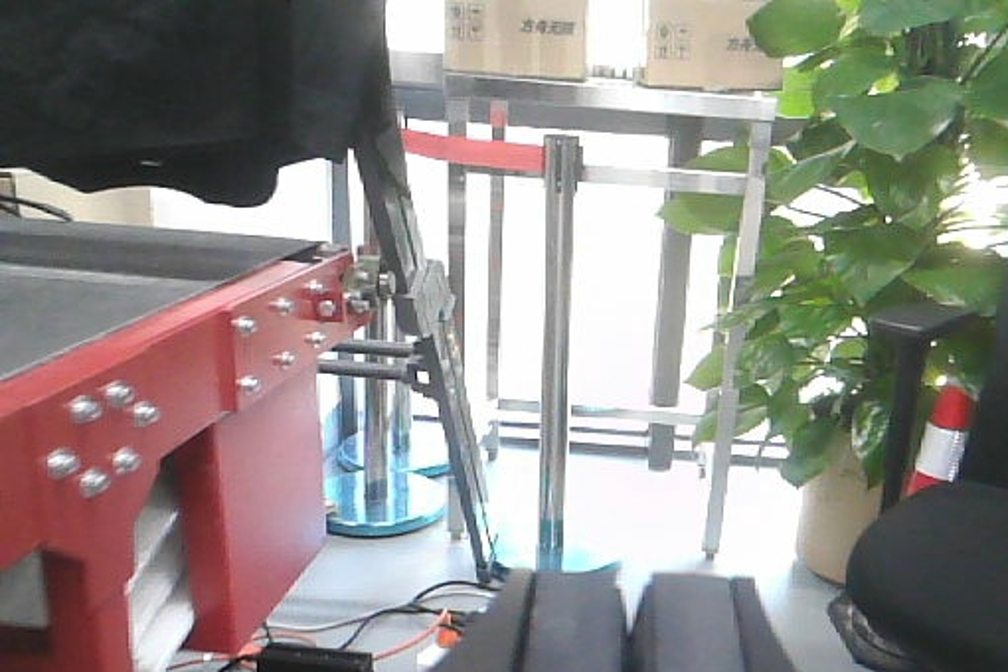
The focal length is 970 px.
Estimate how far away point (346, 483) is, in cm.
225.5
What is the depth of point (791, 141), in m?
1.82
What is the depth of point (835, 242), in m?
1.64
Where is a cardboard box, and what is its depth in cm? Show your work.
Pixel: (503, 38)
Opposite edges: (447, 39), (586, 39)
Apparent size = 586 - 447 = 139 px
Real size ≈ 24.6 cm
Depth = focal length × real size / apparent size = 970 × 24.6 / 139 = 171.7 cm
